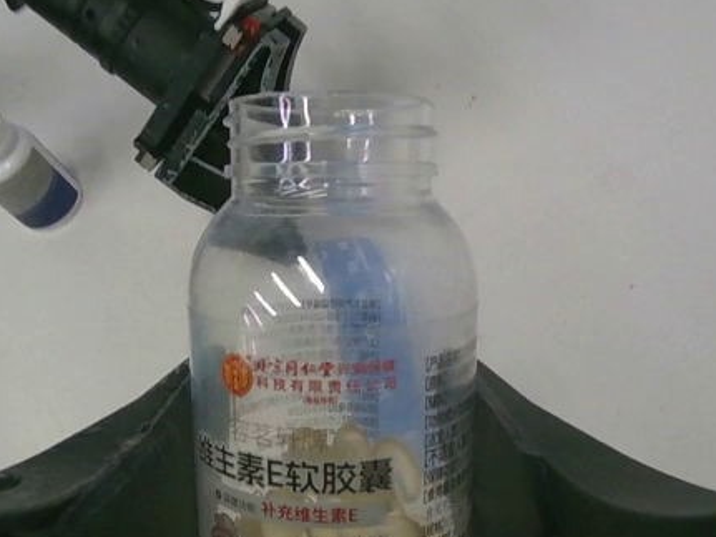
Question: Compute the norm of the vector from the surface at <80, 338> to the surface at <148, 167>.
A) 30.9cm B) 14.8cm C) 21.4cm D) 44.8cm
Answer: B)

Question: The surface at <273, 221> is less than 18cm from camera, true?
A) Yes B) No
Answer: A)

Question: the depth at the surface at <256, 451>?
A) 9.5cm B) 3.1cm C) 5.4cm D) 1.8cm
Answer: A)

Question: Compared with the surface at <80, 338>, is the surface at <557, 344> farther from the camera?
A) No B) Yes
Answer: A)

